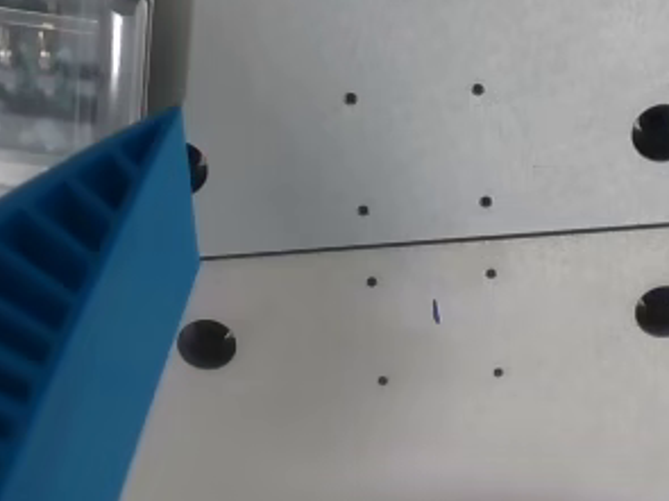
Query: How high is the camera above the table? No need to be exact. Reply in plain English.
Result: The camera is at 0.35 metres.
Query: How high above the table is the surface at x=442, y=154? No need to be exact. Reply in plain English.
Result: Its height is 0.00 metres.
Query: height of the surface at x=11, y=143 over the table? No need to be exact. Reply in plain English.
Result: Its height is 0.02 metres.
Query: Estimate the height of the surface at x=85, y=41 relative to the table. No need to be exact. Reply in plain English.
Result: It's 0.02 metres up.
